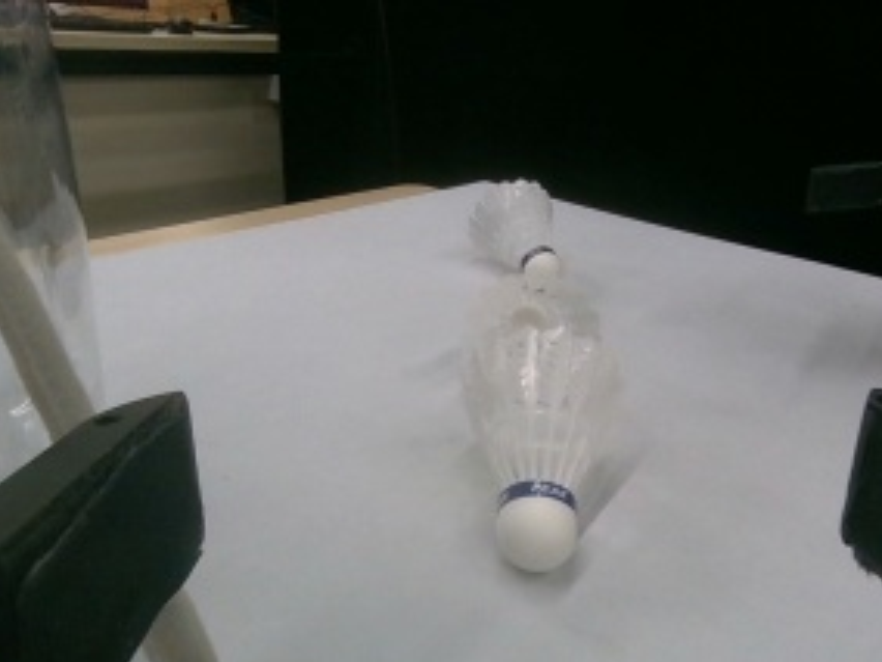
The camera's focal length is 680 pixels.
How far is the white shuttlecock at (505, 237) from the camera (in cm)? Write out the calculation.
Physical size ≈ 5.3 cm
Edge pixels: (477, 242), (551, 231)
Size in pixels = √((551 - 477)² + (242 - 231)²) = 75 px
Depth = focal length × physical size / size in pixels = 680 × 5.3 / 75 = 48.1 cm
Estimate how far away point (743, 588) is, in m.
0.224
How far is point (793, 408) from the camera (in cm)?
33.5
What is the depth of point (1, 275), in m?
0.090
